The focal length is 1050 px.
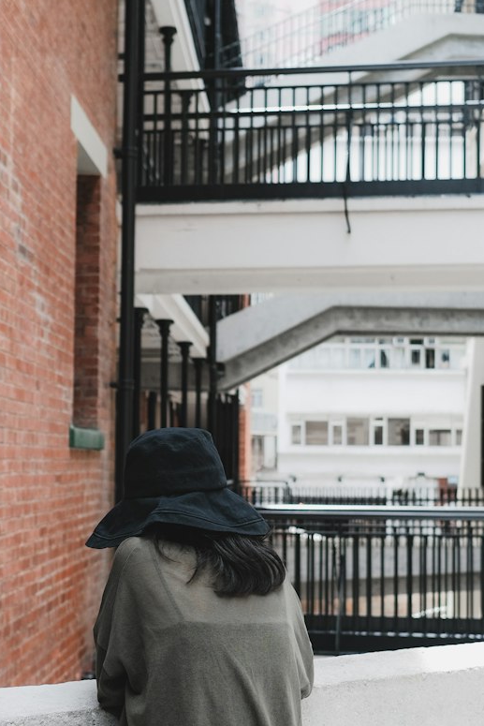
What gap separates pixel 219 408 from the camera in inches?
687

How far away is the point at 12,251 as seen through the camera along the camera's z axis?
19.0 ft

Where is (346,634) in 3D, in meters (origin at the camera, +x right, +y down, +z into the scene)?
(0.98, 2.53, 9.65)

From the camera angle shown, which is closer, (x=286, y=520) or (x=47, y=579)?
(x=47, y=579)

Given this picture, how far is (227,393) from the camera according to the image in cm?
2132

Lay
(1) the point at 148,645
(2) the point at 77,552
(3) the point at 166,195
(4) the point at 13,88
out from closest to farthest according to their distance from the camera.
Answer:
(1) the point at 148,645
(4) the point at 13,88
(2) the point at 77,552
(3) the point at 166,195

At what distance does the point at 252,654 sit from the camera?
1.93 meters

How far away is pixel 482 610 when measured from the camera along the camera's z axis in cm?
901

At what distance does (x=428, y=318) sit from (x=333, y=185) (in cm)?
948

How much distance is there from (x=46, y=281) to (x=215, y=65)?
7.80 meters

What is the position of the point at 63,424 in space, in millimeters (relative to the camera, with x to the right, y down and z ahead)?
(-1180, 411, 6935)

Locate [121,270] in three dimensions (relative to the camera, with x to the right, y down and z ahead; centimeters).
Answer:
(-102, -78, 897)

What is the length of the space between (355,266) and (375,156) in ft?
3.71

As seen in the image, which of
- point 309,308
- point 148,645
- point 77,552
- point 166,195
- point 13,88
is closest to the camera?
point 148,645

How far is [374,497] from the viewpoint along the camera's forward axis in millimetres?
36328

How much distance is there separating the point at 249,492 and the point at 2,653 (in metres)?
14.9

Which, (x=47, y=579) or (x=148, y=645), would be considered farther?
(x=47, y=579)

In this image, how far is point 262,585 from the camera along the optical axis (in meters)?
1.99

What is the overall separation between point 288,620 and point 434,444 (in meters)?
41.7

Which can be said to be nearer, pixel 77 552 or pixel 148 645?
pixel 148 645

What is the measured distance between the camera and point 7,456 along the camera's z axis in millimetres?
5647

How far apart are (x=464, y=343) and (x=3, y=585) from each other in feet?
122

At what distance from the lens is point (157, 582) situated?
6.37 ft
